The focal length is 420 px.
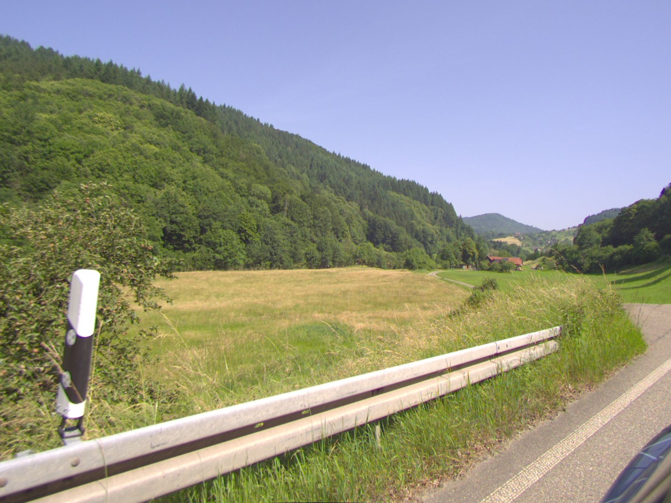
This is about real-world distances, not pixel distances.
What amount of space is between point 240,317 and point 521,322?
4005 cm

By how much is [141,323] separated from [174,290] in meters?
32.5

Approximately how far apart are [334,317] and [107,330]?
24.1 m

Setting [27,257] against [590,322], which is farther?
[590,322]

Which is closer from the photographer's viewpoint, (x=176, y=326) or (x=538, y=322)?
(x=538, y=322)

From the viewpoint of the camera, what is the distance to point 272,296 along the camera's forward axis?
209ft

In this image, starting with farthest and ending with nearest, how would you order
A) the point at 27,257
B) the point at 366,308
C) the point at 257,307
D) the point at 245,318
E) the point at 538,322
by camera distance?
the point at 366,308
the point at 257,307
the point at 245,318
the point at 538,322
the point at 27,257

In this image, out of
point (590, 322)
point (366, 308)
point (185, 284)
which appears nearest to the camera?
point (590, 322)

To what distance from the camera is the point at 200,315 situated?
1745 inches

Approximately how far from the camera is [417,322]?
1868 inches

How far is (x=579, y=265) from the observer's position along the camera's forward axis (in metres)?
8.26

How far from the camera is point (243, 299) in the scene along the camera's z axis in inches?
2426

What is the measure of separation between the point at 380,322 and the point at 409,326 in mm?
3297

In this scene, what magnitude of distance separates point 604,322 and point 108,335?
116ft

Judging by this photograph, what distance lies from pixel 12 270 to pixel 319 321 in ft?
141

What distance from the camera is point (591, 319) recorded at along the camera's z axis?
6580 millimetres

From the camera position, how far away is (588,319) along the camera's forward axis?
21.6 feet

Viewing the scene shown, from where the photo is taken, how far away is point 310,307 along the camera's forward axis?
183ft

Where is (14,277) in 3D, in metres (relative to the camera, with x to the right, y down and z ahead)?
(-3.83, 0.30, 4.81)

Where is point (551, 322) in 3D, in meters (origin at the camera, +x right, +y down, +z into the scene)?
(3.72, 1.18, 7.37)

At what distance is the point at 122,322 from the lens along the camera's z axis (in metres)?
38.4

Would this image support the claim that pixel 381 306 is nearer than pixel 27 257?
No

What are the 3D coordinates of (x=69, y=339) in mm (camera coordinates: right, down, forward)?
(-20214, 6415, 30841)
